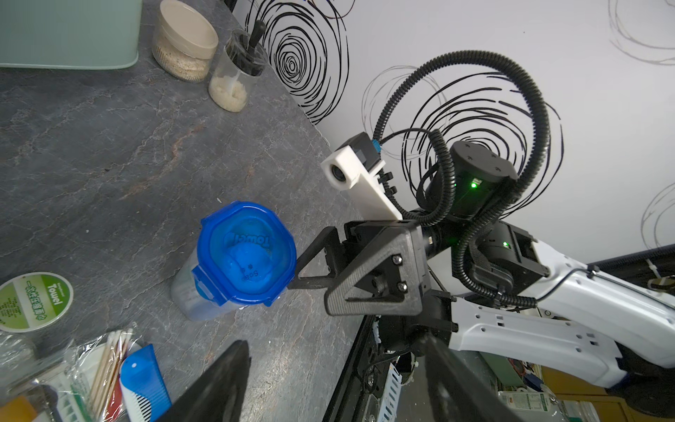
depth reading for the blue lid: 0.19m
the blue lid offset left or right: 0.07m to the left
